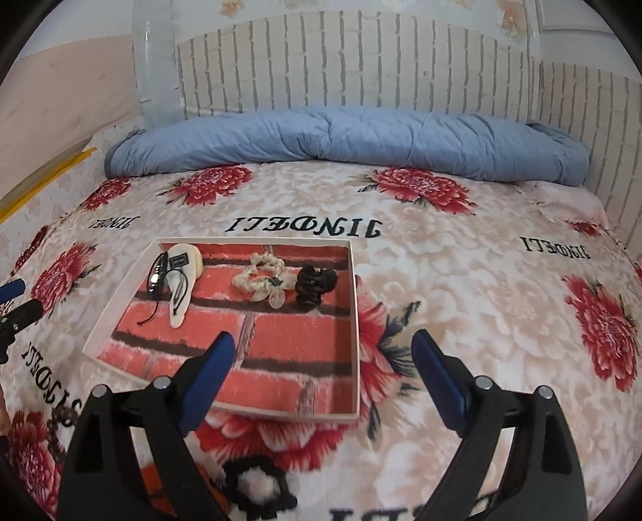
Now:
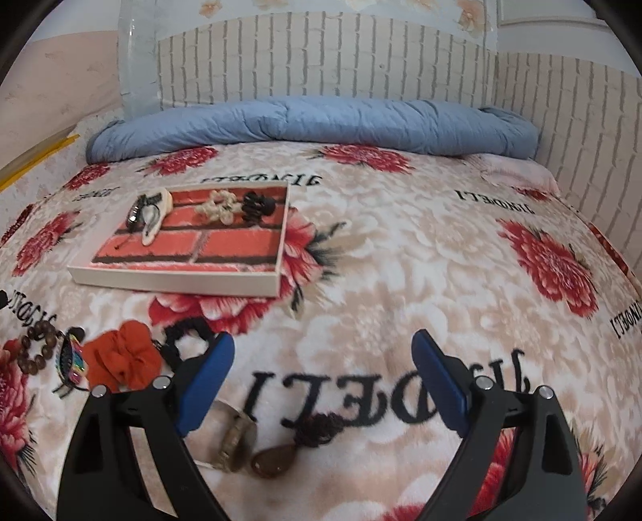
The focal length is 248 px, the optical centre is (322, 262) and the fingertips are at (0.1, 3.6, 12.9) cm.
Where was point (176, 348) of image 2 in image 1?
[238, 483]
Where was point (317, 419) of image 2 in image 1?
out of view
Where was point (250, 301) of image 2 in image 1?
[320, 428]
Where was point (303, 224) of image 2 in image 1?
[371, 306]
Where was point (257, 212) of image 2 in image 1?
[316, 290]
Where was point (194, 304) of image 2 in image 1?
[251, 429]
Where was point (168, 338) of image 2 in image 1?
[228, 476]
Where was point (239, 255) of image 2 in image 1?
[299, 360]
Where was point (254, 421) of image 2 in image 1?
out of view
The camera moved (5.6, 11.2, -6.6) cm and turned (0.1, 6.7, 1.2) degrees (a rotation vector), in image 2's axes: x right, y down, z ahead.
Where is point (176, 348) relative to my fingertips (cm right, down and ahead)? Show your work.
Same point in image 1: (238, 483)
Lens distortion: too large to triangulate
Estimated depth ≈ 18.4 cm
Right of the camera ≈ -13.0 cm
Down from the camera ≈ 7.6 cm
Offset = (right, down, depth) − fingertips = (-13.0, 7.6, 18.4) − (0.1, 3.6, 12.9) = (-13.1, 4.0, 5.5) cm
If I closed now, would that point be between the fingertips? no
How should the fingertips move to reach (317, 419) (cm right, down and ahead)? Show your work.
Same point in image 1: out of view, so can't triangulate
Estimated depth ≈ 15.2 cm
Right of the camera ≈ -0.4 cm
Down from the camera ≈ 11.2 cm
Offset = (right, down, depth) − fingertips = (-0.4, 11.2, 15.2) − (0.1, 3.6, 12.9) = (-0.5, 7.6, 2.3) cm
If I closed now, would that point be between the fingertips? no
